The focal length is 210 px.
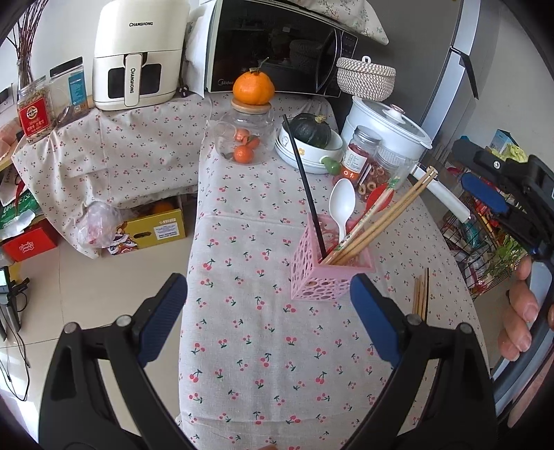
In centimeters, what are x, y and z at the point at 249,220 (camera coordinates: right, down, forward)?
(-3.0, 0.5, 34.9)

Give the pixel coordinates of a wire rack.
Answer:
(481, 242)

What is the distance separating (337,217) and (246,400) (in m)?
0.244

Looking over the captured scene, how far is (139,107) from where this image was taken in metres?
0.392

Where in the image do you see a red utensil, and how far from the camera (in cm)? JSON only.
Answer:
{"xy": [386, 199], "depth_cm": 23.0}

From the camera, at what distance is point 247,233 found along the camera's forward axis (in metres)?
0.331

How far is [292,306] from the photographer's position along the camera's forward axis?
0.268 metres

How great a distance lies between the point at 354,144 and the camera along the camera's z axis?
0.388m

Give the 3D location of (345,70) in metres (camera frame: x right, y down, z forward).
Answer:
(0.200, -0.378, 0.422)

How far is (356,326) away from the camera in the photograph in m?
0.258

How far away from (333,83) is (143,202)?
26.33 inches

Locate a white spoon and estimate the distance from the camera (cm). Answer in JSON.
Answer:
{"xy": [342, 201], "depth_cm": 24.1}

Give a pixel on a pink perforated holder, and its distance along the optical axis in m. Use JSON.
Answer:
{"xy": [312, 273], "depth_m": 0.218}

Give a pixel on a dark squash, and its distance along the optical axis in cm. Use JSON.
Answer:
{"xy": [310, 142], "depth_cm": 43.3}

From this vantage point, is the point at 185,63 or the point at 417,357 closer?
the point at 417,357

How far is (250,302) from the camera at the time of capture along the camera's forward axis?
26.0 centimetres

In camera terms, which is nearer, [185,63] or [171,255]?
[185,63]

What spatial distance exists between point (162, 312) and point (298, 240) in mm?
283

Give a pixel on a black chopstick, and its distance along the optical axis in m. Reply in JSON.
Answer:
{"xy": [306, 187], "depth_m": 0.235}

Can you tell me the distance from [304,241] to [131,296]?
0.529 m

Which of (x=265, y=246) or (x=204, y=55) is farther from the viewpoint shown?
(x=204, y=55)

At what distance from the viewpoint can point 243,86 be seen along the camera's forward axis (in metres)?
0.342

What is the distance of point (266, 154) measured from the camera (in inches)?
19.20
